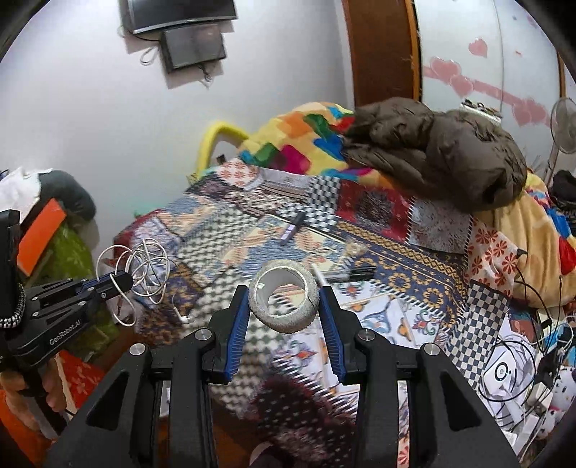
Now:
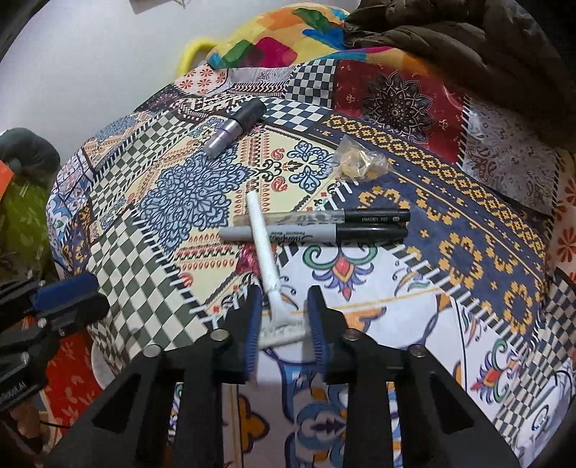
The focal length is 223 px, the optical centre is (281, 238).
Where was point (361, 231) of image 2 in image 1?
[356, 275]
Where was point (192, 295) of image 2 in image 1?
[292, 305]
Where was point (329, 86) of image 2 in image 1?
[335, 196]
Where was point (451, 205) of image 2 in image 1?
[395, 261]
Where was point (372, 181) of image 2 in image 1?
[360, 256]
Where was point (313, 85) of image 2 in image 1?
[325, 194]
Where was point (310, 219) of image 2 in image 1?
[337, 272]
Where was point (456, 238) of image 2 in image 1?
[396, 274]
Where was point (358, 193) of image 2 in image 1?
[354, 261]
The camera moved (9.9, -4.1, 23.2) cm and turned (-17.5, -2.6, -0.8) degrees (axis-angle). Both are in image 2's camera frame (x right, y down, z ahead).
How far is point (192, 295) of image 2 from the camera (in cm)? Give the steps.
In image 1: (292, 305)
Lens distortion: too large to triangulate
Depth by eye ≈ 14.8 cm
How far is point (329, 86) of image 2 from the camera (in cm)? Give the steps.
In image 1: (335, 196)
Lens distortion: too large to triangulate
Depth by eye ≈ 28.5 cm
